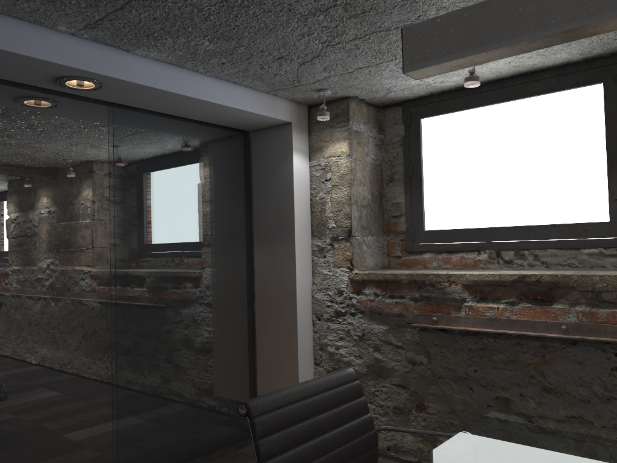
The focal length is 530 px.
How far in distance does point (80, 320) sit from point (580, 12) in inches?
98.1

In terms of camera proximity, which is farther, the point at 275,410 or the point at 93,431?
the point at 93,431

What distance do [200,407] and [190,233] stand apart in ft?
3.41

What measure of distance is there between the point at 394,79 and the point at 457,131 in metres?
0.54

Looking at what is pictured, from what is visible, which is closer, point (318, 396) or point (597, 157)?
point (318, 396)

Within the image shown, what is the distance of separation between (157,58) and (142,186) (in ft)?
2.37

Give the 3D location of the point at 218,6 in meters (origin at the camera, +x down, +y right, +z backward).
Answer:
(-0.86, -0.35, -2.05)

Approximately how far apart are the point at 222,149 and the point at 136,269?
97cm

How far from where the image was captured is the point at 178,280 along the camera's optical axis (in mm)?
3102

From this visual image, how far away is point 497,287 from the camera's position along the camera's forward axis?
2658mm

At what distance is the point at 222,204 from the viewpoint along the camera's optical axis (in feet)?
11.1

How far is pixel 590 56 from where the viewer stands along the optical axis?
272cm

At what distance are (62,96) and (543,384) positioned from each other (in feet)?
8.90

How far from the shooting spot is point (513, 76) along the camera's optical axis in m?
3.00

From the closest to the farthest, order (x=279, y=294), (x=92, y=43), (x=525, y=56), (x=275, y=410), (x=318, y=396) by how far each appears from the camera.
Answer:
(x=275, y=410)
(x=318, y=396)
(x=92, y=43)
(x=525, y=56)
(x=279, y=294)

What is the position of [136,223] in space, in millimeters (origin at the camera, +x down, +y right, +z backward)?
(-41, -936, -2906)

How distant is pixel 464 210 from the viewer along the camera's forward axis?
320cm

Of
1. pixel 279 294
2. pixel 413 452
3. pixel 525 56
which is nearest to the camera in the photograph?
pixel 525 56

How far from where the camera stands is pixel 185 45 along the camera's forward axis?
2421 mm

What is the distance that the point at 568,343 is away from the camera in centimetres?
245

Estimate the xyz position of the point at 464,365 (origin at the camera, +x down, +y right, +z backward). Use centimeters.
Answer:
(69, 80, -276)

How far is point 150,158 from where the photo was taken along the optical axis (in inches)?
118

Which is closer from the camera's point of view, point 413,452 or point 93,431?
point 93,431
